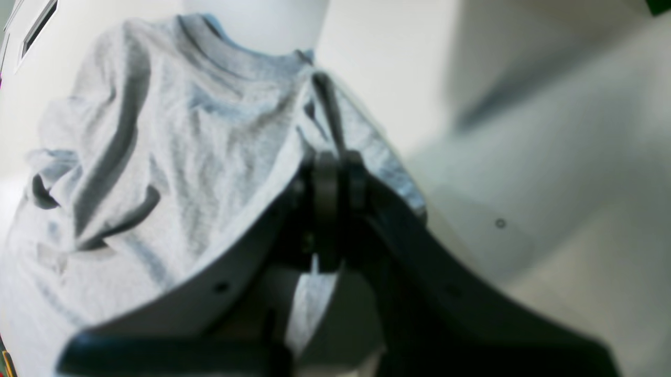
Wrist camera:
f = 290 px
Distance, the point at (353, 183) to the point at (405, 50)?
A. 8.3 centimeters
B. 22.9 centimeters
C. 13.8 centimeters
C.

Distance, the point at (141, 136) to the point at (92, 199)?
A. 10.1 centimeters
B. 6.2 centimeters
A.

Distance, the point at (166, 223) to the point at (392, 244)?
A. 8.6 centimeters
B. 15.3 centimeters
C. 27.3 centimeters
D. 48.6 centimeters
C.

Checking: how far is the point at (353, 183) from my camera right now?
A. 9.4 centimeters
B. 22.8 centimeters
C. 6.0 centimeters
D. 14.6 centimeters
A.

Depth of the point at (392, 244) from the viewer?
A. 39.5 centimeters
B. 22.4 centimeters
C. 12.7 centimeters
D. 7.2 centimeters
D.

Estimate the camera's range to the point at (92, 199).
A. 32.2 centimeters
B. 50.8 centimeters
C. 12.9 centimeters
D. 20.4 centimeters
A.

